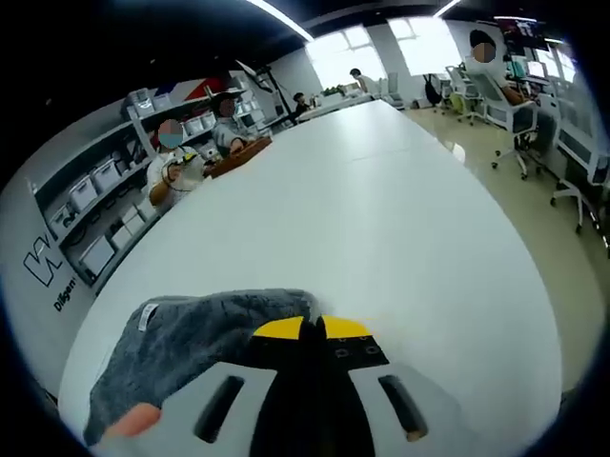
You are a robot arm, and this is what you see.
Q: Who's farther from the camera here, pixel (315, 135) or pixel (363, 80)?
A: Pixel (363, 80)
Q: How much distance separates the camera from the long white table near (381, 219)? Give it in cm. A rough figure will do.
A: 20cm
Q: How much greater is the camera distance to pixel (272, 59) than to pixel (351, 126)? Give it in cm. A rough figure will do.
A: 359cm
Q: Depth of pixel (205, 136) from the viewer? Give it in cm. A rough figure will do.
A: 283cm
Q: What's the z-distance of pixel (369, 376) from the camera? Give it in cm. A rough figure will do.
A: 5cm
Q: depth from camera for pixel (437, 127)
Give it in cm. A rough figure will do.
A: 263cm
